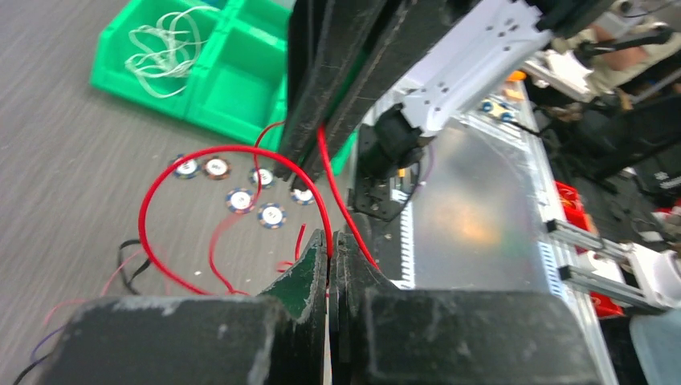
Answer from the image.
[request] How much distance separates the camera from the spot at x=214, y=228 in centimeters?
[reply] 46.0
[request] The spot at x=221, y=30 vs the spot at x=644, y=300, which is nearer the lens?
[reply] spot at x=221, y=30
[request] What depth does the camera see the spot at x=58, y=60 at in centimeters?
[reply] 47.7
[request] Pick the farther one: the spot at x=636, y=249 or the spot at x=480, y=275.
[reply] spot at x=636, y=249
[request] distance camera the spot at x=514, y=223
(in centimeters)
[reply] 75.4
